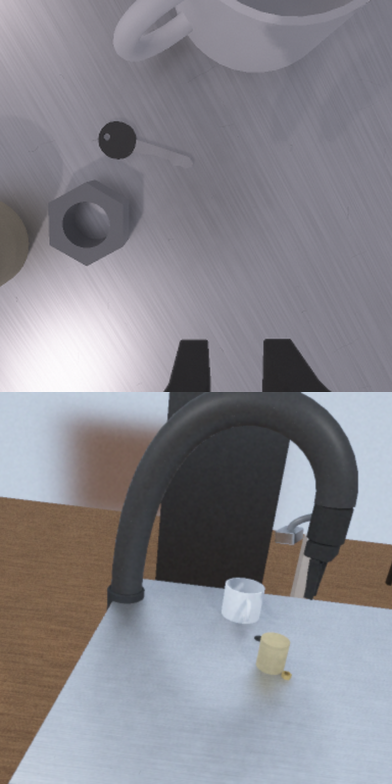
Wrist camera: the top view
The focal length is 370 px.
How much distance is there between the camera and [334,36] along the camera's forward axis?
205 millimetres

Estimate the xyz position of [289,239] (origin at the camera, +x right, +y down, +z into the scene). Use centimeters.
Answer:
(5.5, 2.5, 21.7)

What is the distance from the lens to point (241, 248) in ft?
0.712

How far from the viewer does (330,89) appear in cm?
20.8

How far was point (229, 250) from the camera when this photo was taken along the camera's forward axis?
21.7 cm

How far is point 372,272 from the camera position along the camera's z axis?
0.220 metres

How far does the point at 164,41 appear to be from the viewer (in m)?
0.181

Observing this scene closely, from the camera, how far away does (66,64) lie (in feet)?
0.670

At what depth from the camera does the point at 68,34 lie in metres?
0.202

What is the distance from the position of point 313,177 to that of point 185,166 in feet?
0.243

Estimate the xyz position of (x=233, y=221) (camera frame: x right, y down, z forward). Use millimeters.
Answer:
(22, 15, 215)

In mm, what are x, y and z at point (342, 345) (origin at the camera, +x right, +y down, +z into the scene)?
(89, 92, 225)

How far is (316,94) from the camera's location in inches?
8.20
